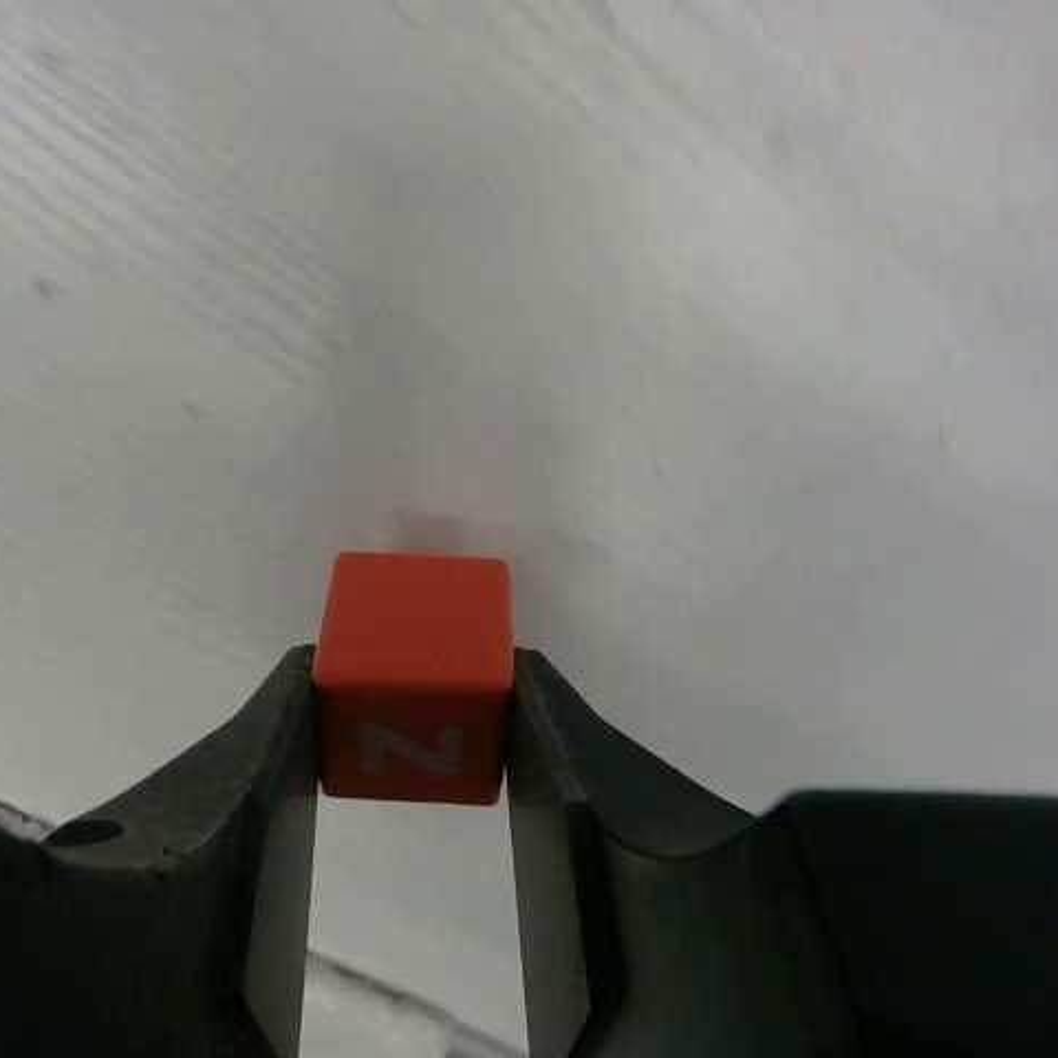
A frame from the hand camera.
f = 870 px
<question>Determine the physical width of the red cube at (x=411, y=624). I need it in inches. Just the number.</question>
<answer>1.1</answer>
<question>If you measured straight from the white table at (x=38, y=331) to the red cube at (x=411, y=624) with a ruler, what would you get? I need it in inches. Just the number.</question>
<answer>3.2</answer>
